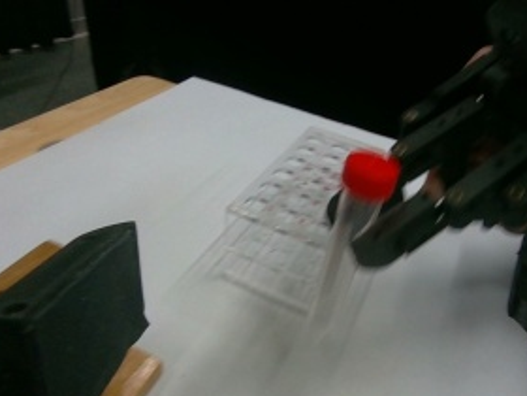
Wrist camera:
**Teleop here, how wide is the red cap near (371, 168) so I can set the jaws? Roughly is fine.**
2 cm

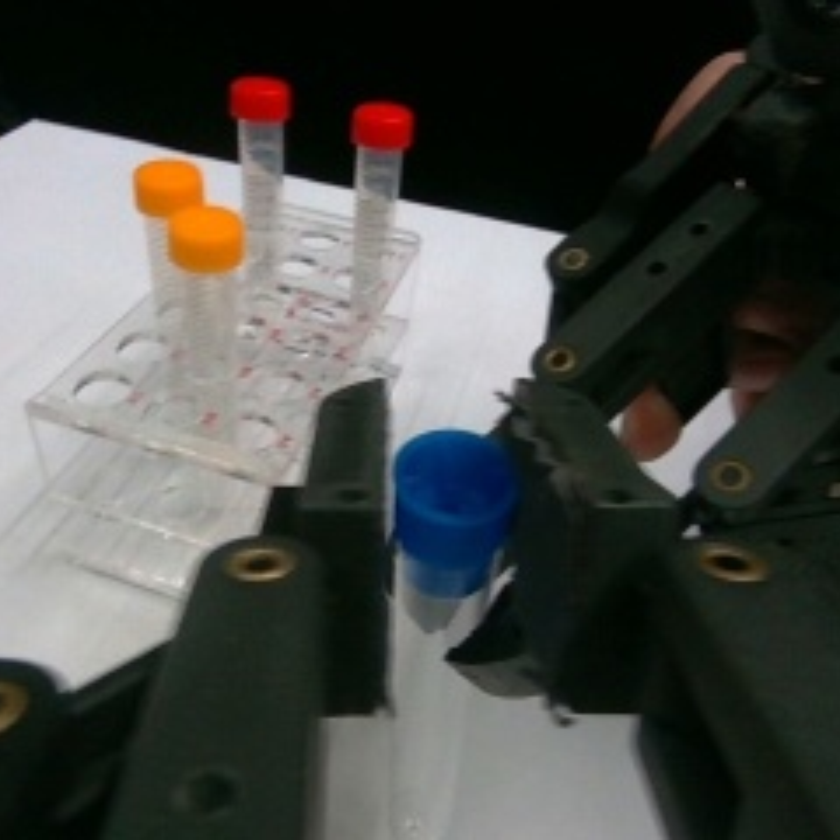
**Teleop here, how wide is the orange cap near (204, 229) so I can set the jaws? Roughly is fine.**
2 cm

